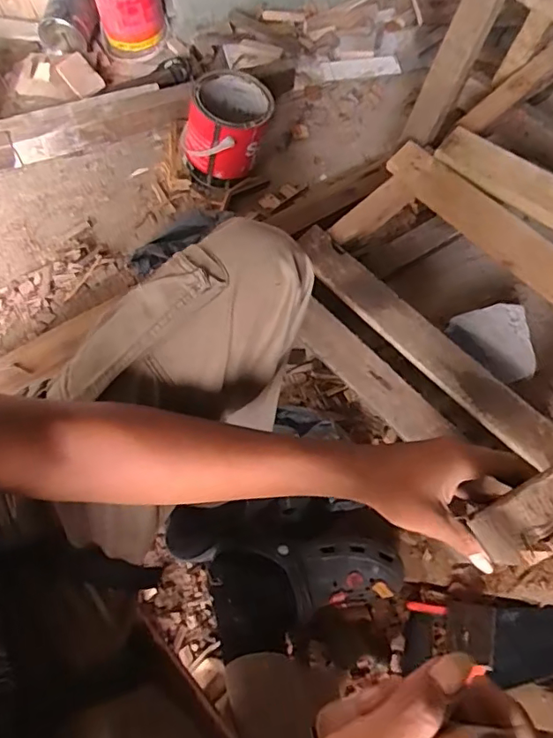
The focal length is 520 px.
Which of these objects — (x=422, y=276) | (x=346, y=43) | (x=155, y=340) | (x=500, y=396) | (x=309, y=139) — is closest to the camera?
(x=155, y=340)

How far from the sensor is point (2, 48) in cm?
119.2

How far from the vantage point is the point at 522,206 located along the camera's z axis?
2.726ft

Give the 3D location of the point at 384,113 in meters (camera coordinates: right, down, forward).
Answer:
(0.242, -0.579, 1.175)

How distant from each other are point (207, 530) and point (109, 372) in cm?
38.0

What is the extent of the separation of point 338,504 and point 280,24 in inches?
43.89

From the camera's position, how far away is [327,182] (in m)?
1.049

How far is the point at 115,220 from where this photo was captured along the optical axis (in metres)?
1.030

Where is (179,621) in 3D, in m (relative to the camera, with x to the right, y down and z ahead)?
(-0.139, 0.357, 0.754)

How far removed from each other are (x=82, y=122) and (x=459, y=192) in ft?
2.465

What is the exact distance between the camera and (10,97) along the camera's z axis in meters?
1.162

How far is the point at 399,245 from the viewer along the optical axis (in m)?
0.942

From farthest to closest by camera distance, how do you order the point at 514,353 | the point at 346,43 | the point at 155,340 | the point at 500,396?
1. the point at 346,43
2. the point at 514,353
3. the point at 500,396
4. the point at 155,340

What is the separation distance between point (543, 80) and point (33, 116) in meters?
0.975

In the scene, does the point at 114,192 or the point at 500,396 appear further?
the point at 114,192

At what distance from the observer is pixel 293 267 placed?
1.493ft

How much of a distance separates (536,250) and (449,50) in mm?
328

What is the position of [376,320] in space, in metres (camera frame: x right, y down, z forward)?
(0.154, -0.076, 0.824)

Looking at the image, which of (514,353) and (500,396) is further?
(514,353)

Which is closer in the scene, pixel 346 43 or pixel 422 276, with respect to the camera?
pixel 422 276

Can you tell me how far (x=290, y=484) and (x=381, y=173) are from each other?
780 mm

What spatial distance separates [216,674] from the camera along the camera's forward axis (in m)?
0.727

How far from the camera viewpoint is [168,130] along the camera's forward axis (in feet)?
3.538
